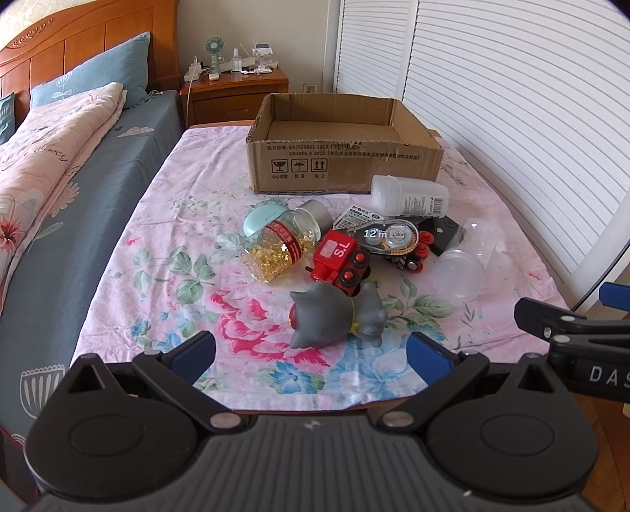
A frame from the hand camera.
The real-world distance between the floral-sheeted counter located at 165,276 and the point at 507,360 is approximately 35.1 cm.
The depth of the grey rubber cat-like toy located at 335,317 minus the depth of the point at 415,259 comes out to -6.7 cm.
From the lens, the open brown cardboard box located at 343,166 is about 35.0 cm away.
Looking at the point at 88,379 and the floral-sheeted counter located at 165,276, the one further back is the floral-sheeted counter located at 165,276.
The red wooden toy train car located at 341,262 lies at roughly 26.2 cm from the camera.
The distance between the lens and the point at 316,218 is 28.0 cm.
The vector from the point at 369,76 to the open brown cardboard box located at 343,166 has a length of 99.8 cm.
